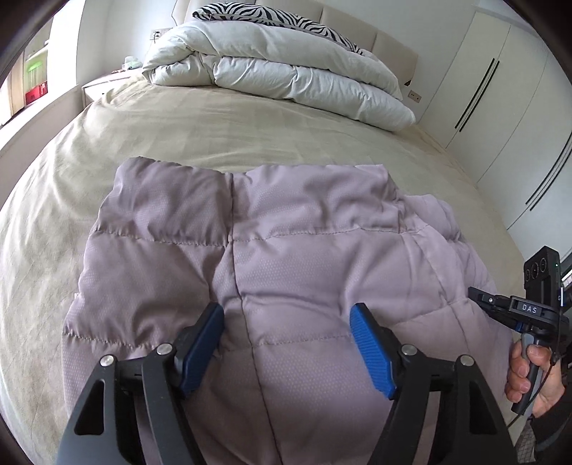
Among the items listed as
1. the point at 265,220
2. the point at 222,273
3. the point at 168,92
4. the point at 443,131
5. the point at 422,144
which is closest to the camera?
the point at 222,273

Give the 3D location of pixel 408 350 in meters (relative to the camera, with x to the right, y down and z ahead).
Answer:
(0.047, 0.040, 0.068)

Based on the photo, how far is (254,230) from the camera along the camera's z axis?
14.3 centimetres

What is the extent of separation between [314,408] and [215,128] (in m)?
0.415

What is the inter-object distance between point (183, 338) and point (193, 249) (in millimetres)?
67

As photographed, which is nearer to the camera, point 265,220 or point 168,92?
point 265,220

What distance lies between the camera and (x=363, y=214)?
0.159 meters

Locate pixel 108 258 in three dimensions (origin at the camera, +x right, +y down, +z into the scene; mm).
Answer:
(-108, 7, 101)

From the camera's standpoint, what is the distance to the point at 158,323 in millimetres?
95

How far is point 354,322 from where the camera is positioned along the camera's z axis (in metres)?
0.106

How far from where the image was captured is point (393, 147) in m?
0.577

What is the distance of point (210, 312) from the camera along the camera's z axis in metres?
0.095

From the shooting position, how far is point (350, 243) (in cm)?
14.3

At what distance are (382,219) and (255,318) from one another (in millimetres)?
120

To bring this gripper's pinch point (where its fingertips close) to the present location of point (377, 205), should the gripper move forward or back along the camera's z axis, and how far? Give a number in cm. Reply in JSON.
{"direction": "forward", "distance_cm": 3.5}

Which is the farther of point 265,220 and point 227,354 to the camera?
point 265,220

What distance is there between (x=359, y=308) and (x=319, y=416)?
6.0 cm

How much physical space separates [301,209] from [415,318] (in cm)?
11.1

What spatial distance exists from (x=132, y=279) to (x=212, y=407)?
0.079 metres

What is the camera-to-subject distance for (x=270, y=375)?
0.308 feet

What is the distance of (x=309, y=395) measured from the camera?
0.286ft

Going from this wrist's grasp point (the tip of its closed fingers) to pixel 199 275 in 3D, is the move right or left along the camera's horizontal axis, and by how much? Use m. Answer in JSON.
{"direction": "left", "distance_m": 0.052}

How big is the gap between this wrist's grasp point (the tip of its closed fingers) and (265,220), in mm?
57

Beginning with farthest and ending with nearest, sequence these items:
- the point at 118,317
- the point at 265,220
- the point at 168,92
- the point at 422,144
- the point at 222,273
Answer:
the point at 422,144 → the point at 168,92 → the point at 265,220 → the point at 222,273 → the point at 118,317

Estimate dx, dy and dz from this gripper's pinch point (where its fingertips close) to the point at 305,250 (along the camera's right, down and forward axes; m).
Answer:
(0.012, -0.032, 0.004)

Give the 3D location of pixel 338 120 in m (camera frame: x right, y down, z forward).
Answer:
(0.160, -0.390, 0.585)

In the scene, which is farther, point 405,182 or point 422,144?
point 422,144
